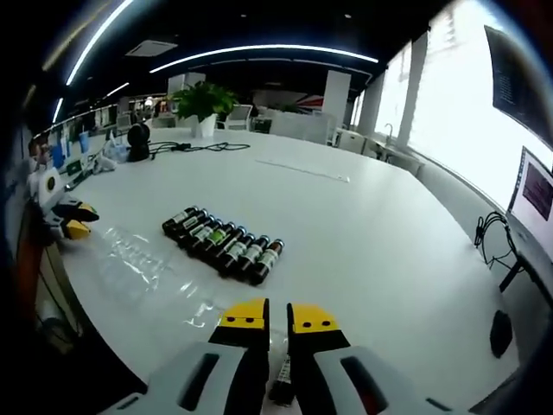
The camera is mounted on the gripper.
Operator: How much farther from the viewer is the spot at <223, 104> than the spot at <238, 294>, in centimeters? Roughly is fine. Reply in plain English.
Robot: Approximately 60 centimeters.
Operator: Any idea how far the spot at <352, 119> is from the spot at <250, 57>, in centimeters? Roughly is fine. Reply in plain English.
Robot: Best guess: 365 centimeters.
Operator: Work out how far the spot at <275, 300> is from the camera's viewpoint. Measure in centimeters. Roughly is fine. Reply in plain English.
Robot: The camera is 18 centimeters from the spot at <275, 300>.
